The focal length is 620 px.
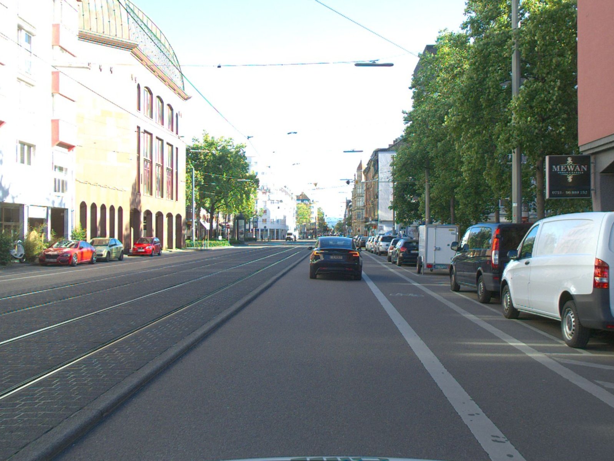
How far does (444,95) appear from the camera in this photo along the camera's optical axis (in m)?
41.1

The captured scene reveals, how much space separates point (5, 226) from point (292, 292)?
26942 mm

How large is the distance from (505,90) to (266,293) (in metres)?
17.3

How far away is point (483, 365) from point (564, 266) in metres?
2.51

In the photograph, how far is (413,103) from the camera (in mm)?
51707

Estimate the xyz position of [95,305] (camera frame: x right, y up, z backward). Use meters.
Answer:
(-4.42, -1.49, -12.95)

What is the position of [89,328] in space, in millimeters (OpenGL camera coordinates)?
(-3461, -1490, -9878)

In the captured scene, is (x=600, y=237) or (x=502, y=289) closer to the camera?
(x=600, y=237)

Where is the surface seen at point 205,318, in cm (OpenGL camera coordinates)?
(-179, -147, -1088)

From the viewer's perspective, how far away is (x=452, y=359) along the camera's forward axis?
7.84 m

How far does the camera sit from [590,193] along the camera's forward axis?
62.2ft

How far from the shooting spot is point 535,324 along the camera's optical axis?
11366 mm

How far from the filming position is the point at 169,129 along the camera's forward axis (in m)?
63.8

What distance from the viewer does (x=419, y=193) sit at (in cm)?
5755

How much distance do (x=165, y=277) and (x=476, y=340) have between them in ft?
49.5

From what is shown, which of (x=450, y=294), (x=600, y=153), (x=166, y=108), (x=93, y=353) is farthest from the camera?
(x=166, y=108)

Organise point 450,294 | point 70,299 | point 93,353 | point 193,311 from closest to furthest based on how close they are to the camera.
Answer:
point 93,353
point 193,311
point 70,299
point 450,294

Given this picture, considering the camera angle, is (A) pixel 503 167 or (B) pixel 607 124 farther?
(A) pixel 503 167

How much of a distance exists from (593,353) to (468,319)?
3.57 metres

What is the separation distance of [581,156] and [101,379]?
16.9 metres

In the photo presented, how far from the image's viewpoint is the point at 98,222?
4396cm

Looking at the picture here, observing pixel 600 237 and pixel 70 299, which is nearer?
pixel 600 237

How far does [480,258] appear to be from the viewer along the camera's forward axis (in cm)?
1538
